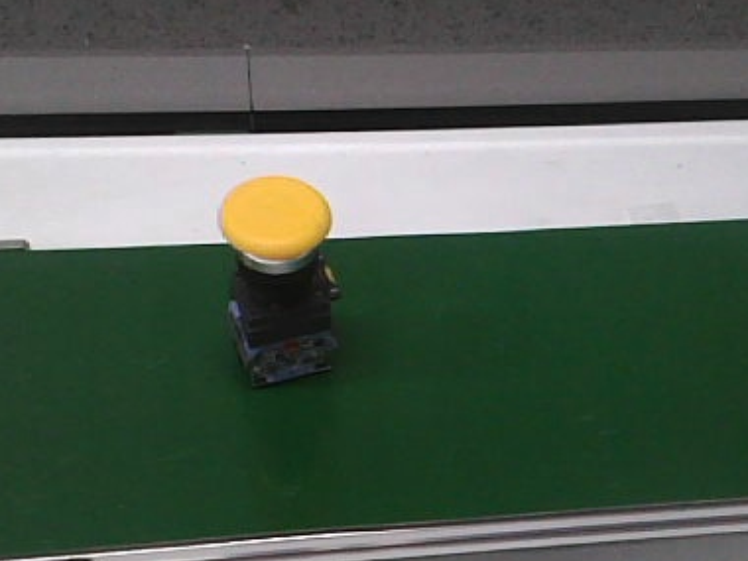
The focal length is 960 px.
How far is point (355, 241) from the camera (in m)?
0.426
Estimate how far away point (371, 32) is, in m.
0.528
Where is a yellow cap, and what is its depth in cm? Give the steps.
Position in the image: (272, 219)
Opposite edges: (221, 218), (329, 218)
Apparent size = 329 - 221 = 108 px
Real size ≈ 3.6 cm
Depth = focal length · real size / apparent size = 960 · 3.6 / 108 = 32.0 cm
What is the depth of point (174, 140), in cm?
56.6
